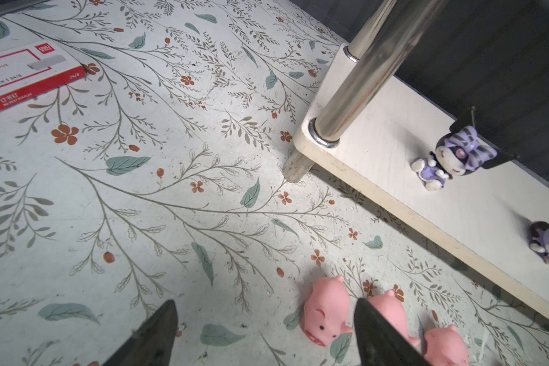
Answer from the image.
What move in the gripper's own frame would carry the fingertips to the red-and-white box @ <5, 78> (cm)? Round it. Don't use digits.
=> Twenty centimetres to the left, eight centimetres up and thirteen centimetres forward.
how far ahead of the gripper tips is the pink pig @ <327, 306> along its axis
Answer in cm. Round it. Don't use digits.
=> Five centimetres.
What lateral correction lines the TCP up with the pink pig @ <327, 306> (cm)? Round it. Don't use digits.
=> Five centimetres to the right.
